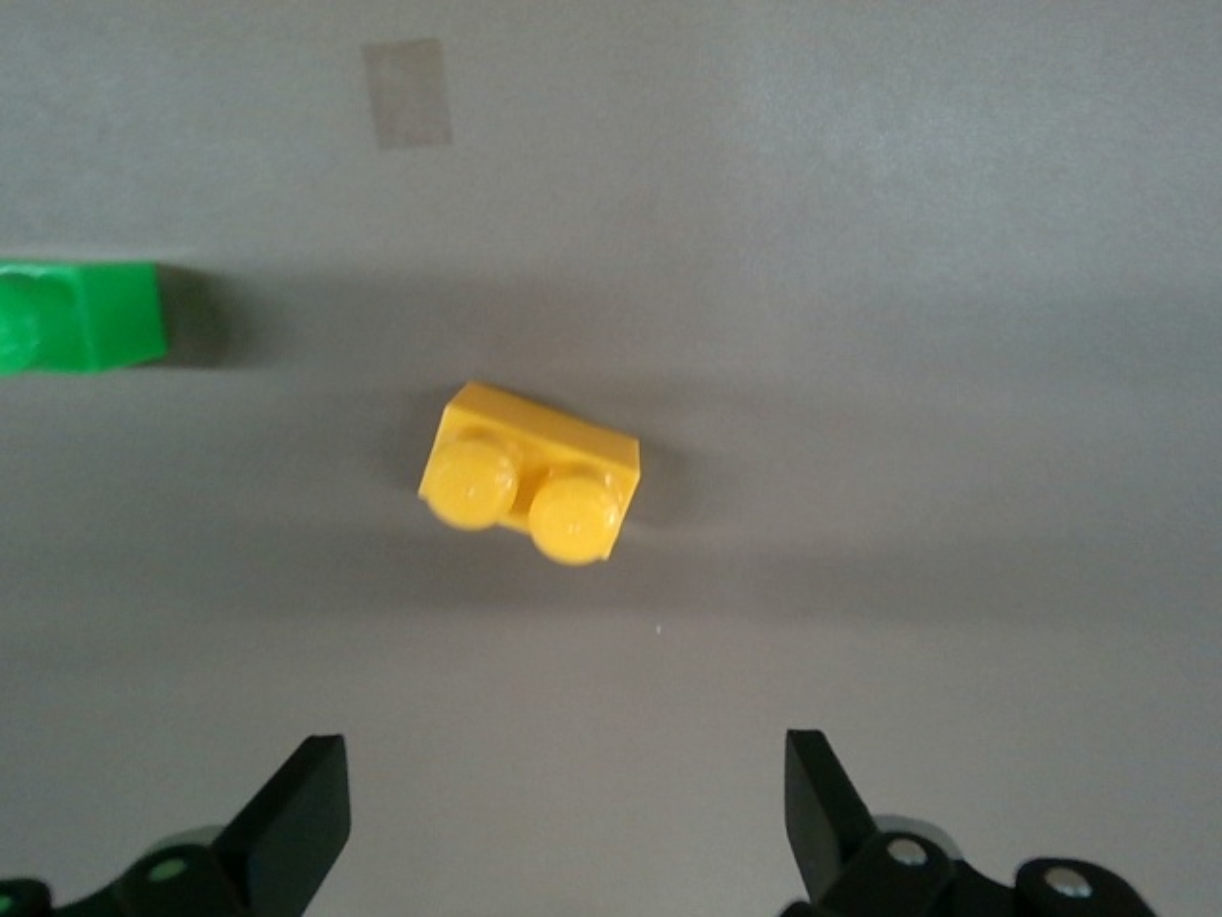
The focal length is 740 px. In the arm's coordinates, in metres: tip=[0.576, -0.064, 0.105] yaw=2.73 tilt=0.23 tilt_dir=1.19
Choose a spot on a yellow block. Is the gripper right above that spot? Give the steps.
Yellow block: pixel (520, 467)
Where the gripper would land: (585, 542)
Gap right in the picture: about -0.017 m
Gap up in the picture: about 0.043 m
Picture right, in the arm's axes = (cos(yaw), sin(yaw)) = (cos(2.73), sin(2.73)) = (-0.916, 0.400)
Picture up, in the arm's axes = (-sin(yaw), cos(yaw)) = (-0.400, -0.916)
Move = gap right * picture right + gap up * picture up = -0.017 * (-0.916, 0.400) + 0.043 * (-0.400, -0.916) = (-0.002, -0.046) m
Goal = tip + move = (0.576, -0.064) + (-0.002, -0.046) = (0.574, -0.110) m
Length of the move = sqrt((-0.002)^2 + (-0.046)^2) = 0.046 m
Lined up (within 0.02 m)? 0.046 >= 0.02, so no
